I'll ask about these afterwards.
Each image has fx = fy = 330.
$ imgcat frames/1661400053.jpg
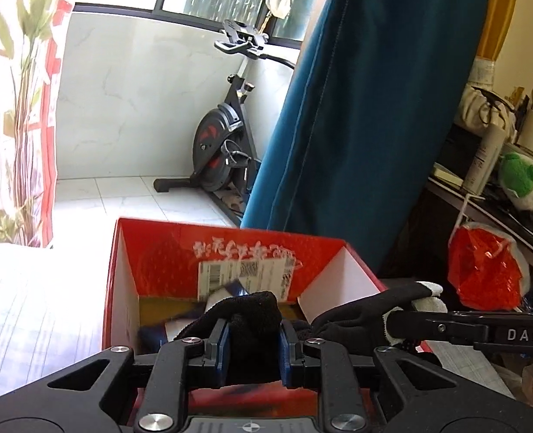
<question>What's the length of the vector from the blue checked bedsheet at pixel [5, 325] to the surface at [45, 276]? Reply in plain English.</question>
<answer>The actual distance between the blue checked bedsheet at pixel [5, 325] and the surface at [45, 276] is close to 11.0 cm.</answer>
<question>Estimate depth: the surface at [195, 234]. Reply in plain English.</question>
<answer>In camera coordinates, the surface at [195, 234] has a depth of 37.2 cm.</answer>
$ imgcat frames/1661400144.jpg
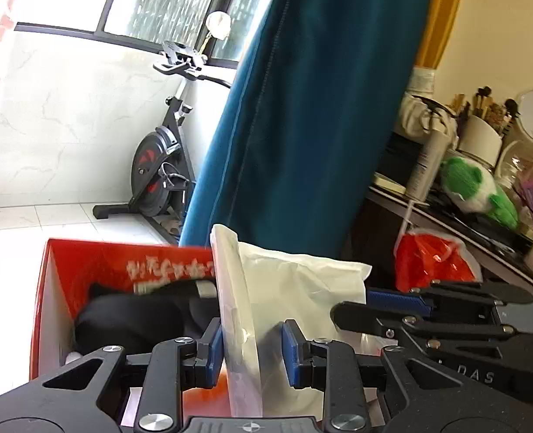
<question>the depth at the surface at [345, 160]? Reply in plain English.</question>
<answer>From the viewpoint of this photo, the surface at [345, 160] is 52.8 cm away.</answer>
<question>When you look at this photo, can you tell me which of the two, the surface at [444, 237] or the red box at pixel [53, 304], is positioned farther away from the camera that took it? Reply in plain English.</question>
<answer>Between the surface at [444, 237] and the red box at pixel [53, 304], the one lying at greater depth is the surface at [444, 237].</answer>
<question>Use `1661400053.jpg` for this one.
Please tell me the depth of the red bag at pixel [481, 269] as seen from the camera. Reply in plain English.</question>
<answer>The red bag at pixel [481, 269] has a depth from the camera of 43.6 cm.</answer>
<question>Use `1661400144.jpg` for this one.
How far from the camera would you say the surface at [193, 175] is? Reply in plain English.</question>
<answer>The range from the camera to the surface at [193, 175] is 150.1 cm.</answer>
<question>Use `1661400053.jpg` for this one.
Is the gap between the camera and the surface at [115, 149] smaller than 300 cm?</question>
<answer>yes</answer>
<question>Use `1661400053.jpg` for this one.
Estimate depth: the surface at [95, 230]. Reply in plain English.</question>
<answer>The surface at [95, 230] sits 132.9 cm from the camera.</answer>
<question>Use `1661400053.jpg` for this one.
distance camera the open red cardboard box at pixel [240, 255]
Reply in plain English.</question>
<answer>The depth of the open red cardboard box at pixel [240, 255] is 40.3 cm.</answer>
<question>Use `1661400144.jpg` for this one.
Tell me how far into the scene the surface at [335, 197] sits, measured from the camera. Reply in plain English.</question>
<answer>The camera is separated from the surface at [335, 197] by 55.7 cm.</answer>
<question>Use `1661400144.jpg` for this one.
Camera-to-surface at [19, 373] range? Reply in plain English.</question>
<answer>The distance from the camera to the surface at [19, 373] is 24.3 cm.</answer>
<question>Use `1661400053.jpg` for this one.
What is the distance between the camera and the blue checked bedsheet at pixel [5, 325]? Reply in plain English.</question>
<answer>The distance from the camera to the blue checked bedsheet at pixel [5, 325] comes out to 28.2 cm.</answer>
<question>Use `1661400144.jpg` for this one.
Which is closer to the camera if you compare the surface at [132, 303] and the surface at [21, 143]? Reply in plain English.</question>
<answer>The surface at [132, 303] and the surface at [21, 143] differ in depth, and the closer of them is the surface at [132, 303].</answer>
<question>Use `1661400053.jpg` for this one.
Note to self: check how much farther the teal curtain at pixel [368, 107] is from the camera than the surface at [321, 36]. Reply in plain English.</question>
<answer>The camera's distance to the teal curtain at pixel [368, 107] is greater than its distance to the surface at [321, 36] by 6.7 cm.</answer>
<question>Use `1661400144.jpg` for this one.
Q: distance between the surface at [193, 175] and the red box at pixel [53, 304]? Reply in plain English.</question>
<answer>The surface at [193, 175] and the red box at pixel [53, 304] sit about 129.2 cm from each other.</answer>
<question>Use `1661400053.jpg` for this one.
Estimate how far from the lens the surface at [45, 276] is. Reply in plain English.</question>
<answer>The surface at [45, 276] lies at roughly 38.3 cm from the camera.</answer>
